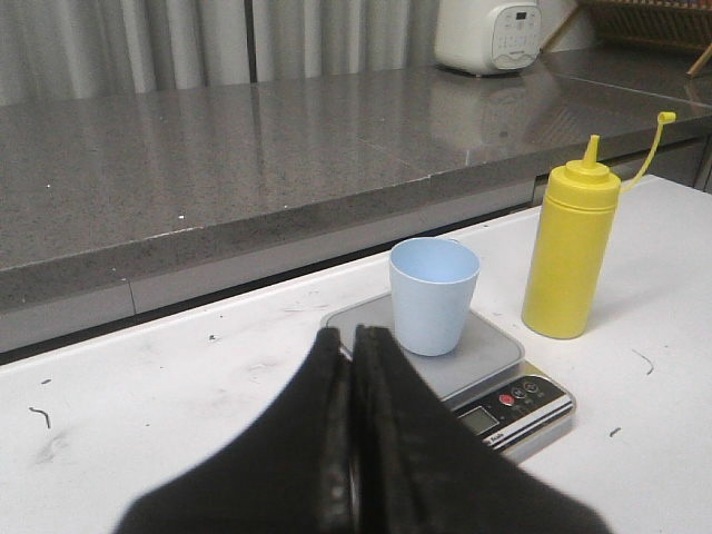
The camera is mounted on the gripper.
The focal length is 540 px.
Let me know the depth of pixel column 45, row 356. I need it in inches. Looks like 20.7 inches.
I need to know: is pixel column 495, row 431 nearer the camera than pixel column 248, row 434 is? nope
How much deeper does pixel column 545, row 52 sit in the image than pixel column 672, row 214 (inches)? by 30.6 inches
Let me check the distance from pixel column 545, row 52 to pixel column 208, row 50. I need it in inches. About 39.3 inches.
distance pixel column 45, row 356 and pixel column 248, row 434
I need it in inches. That's roughly 21.2 inches.
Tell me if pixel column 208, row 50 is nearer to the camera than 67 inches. yep
